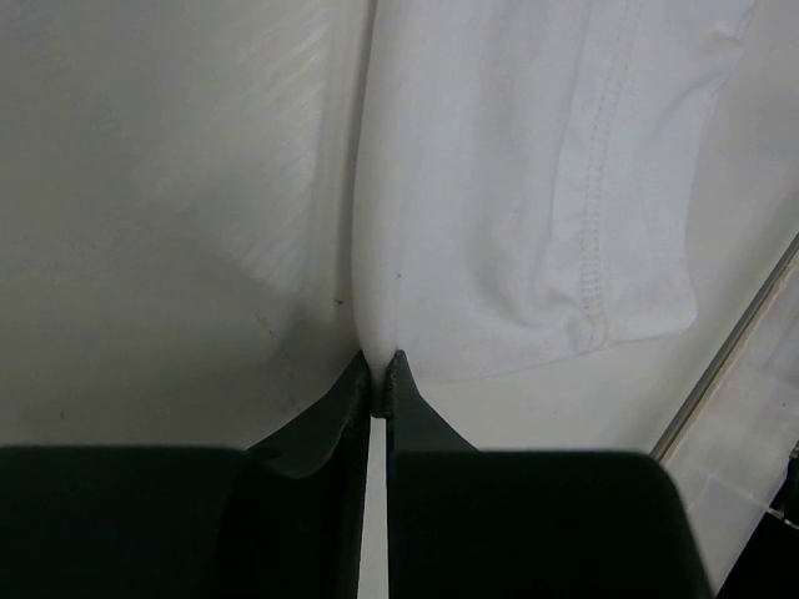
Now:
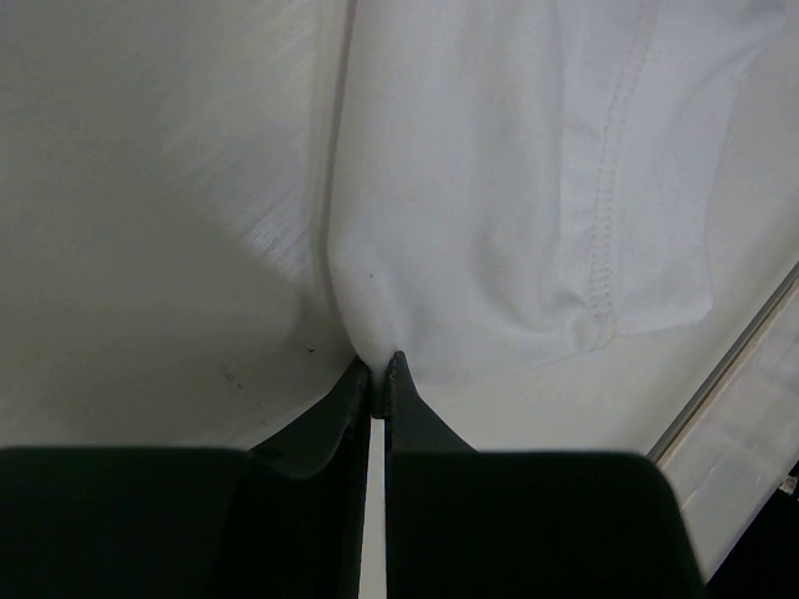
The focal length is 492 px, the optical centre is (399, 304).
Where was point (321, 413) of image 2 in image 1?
on the gripper
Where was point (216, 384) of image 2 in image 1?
[249, 333]
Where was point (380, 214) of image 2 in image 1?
[409, 166]
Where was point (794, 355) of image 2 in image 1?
[777, 362]
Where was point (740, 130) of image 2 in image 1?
[722, 126]
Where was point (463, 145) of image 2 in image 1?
[484, 107]
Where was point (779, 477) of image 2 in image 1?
[769, 495]
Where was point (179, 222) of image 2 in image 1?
[224, 154]
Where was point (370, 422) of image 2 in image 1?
on the gripper
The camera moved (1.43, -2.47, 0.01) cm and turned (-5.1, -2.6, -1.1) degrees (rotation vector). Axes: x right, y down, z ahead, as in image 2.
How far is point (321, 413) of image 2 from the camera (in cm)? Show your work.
In image 1: it moves with the camera, so can't triangulate
Depth by eye ≈ 9.4 cm
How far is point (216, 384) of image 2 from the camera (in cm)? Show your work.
In image 1: (249, 333)
Lens distortion: small
Corrected for the turn = (249, 333) rotated by (5.1, 2.6, 1.1) degrees = (273, 286)
Parallax in y = 286 − 384 = -98 px
Pixels from centre = 286 − 304 = -18 px
Depth = (focal length × move down − pixels from centre × move ahead) / parallax = (492 × (-2.47) − (-18) × 0.01) / (-98) = (-1215.24 − (-0.18)) / (-98) = -1215.06 / (-98) = 12.4 cm
